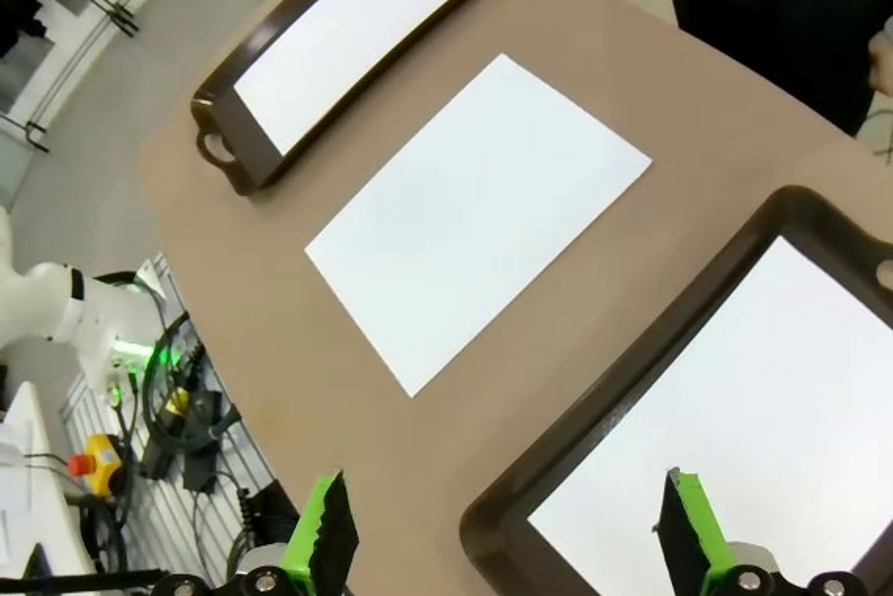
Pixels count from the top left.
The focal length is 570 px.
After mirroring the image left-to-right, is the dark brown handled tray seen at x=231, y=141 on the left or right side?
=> Right
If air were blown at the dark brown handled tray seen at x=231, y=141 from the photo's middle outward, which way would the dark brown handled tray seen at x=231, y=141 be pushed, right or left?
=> Left
